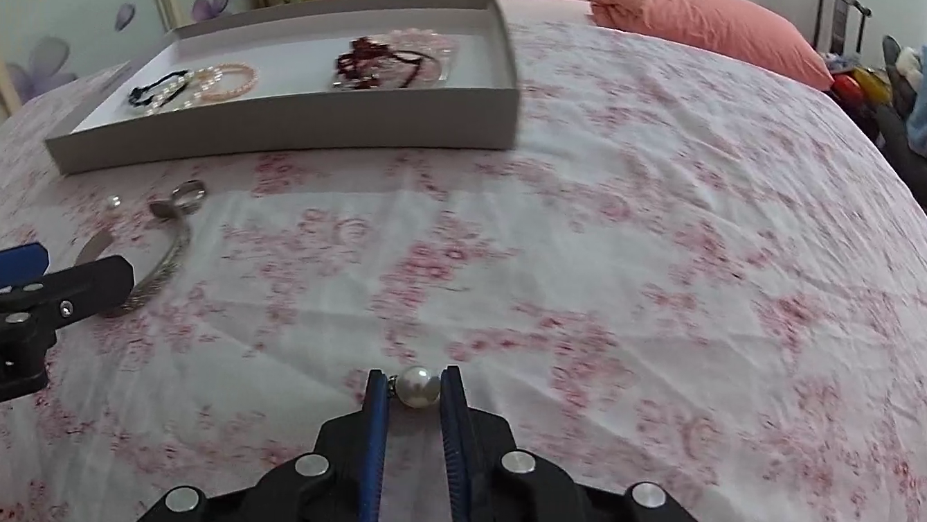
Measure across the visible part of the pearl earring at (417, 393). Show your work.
Real size ~ 1.3 cm
Edge pixels: (417, 366), (417, 409)
Size in pixels = 409 - 366 = 43 px
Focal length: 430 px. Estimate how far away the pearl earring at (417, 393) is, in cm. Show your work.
Distance from the camera = focal length * real size / size in pixels = 430 * 1.3 / 43 = 13.0 cm
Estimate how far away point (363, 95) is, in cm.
18.6
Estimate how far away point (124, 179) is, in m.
0.22
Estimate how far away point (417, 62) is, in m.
0.25
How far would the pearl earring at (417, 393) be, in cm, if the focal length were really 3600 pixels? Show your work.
Distance from the camera = focal length * real size / size in pixels = 3600 * 1.3 / 43 = 108.8 cm
